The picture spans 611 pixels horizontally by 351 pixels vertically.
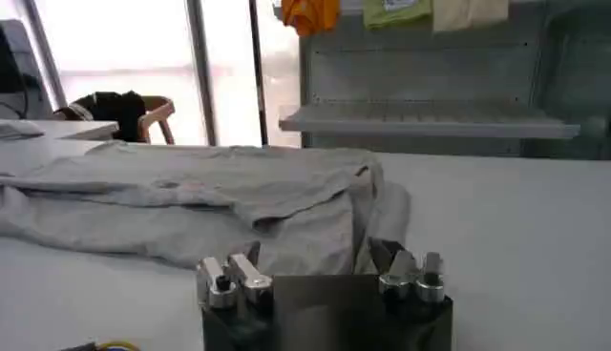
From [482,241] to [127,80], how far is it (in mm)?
2301

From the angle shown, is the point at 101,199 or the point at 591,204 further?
the point at 101,199

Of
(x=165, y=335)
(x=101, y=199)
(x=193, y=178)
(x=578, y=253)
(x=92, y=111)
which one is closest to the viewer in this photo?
(x=165, y=335)

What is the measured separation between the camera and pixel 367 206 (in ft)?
1.144

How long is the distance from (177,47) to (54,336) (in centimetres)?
195.0

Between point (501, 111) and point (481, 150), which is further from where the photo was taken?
point (481, 150)

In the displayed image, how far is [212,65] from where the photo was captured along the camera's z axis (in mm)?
1785

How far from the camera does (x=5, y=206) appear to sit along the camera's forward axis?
0.381 m

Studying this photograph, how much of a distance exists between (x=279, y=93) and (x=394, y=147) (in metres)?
0.702

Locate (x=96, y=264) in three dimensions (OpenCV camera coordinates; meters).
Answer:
(-0.183, 0.072, 0.270)

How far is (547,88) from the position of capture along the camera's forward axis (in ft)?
3.619

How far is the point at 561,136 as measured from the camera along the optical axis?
892mm

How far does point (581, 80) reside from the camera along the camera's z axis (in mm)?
902

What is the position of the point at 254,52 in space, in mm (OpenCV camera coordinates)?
(-166, -390, 956)

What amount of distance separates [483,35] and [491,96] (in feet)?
0.758

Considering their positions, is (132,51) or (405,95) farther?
(132,51)

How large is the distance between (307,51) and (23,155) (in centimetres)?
106.6

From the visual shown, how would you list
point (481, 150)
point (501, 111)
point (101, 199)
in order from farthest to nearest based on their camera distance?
point (481, 150) > point (501, 111) > point (101, 199)

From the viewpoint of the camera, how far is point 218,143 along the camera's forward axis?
1.957 meters

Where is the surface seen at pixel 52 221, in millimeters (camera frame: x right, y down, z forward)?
(-286, 45, 348)

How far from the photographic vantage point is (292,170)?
0.468 metres

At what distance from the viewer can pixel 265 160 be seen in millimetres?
514

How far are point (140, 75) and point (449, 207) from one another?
215.6 centimetres
